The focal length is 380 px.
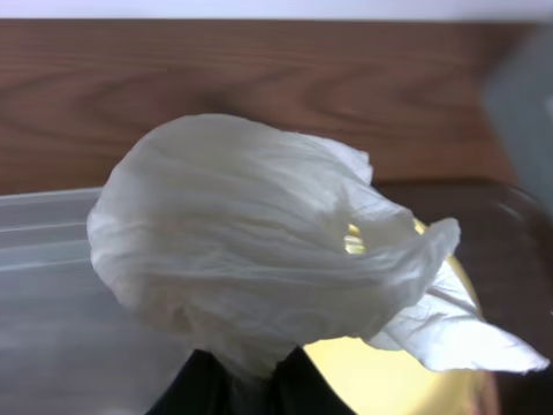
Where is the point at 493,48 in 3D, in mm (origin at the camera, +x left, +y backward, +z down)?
(-241, -436, -177)

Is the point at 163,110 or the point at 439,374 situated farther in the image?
the point at 163,110

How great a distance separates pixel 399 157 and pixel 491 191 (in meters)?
0.089

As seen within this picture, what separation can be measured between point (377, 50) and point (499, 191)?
184 millimetres

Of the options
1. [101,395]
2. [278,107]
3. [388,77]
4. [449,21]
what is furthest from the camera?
[449,21]

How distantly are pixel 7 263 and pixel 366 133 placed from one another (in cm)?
31.3

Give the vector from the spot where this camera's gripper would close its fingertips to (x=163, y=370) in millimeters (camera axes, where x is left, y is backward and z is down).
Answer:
(65, -144, 73)

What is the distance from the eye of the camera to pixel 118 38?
340mm

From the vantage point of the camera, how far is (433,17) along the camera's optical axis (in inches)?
16.86

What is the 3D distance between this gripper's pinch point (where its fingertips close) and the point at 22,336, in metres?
0.214

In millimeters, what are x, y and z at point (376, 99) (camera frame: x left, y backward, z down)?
(-96, -374, -105)

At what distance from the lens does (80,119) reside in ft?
0.984

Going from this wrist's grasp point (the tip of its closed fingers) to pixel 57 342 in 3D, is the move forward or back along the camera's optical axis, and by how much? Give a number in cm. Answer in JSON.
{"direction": "forward", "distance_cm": 13.9}

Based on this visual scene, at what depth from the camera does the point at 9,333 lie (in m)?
0.230

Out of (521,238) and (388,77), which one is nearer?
(521,238)

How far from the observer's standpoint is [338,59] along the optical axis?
1.260ft

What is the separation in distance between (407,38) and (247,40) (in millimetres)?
177

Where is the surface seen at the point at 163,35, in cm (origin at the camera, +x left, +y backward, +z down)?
(11.0, -35.2, -16.7)

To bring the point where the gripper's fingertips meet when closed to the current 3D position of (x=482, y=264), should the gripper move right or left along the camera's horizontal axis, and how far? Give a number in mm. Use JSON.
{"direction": "right", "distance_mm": 180}

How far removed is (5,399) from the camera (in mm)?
216

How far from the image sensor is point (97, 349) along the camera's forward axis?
238mm

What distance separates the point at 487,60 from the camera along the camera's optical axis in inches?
16.80

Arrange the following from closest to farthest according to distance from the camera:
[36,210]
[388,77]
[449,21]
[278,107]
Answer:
[36,210] → [278,107] → [388,77] → [449,21]

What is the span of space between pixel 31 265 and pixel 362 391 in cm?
24.7

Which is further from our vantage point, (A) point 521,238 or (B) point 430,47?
(B) point 430,47

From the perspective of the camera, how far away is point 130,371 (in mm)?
236

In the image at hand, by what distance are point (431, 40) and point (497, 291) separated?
0.886ft
